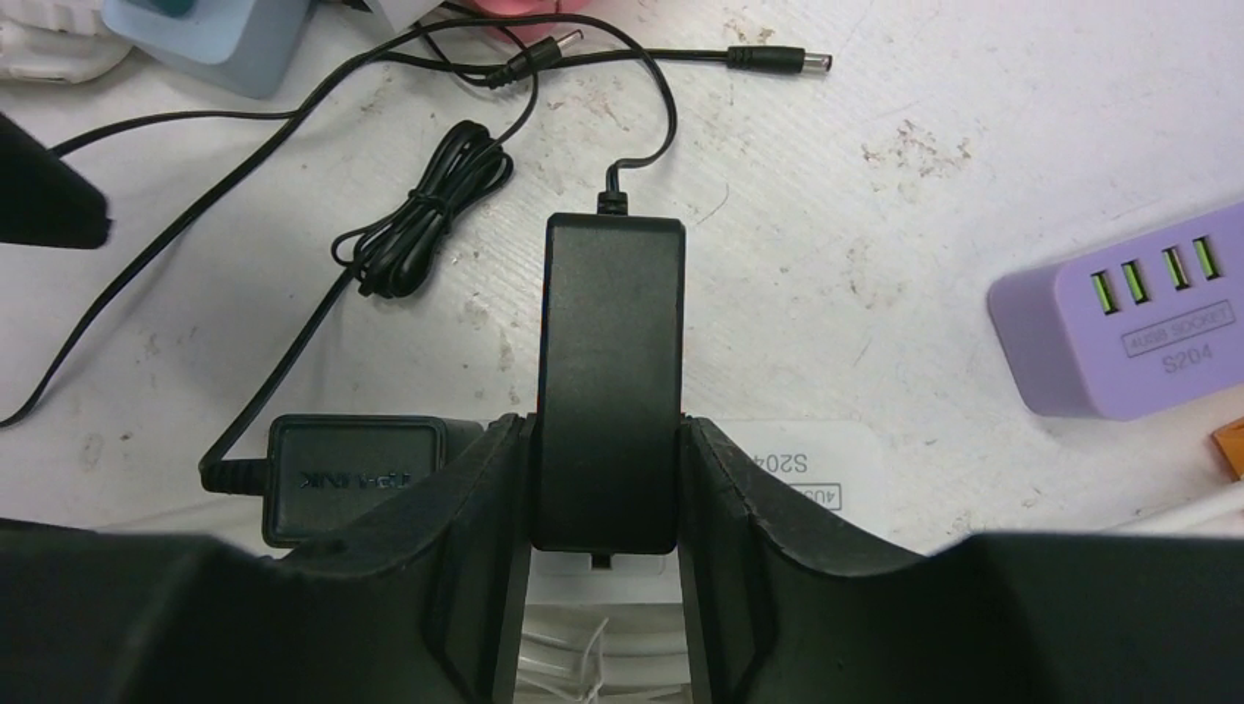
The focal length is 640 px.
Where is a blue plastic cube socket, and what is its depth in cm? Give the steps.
Position in the image: (1117, 321)
Opposite edges: (1113, 247), (1163, 408)
Size in the image = sqrt((1163 - 1113)^2 + (408 - 247)^2) = 169 px
Real size: about 4.7 cm
Distance from the camera = focal length * real size / size in the image = 640 * 4.7 / 169 = 17.8 cm
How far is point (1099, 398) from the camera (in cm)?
17.7
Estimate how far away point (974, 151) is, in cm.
21.9
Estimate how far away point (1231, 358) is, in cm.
17.7
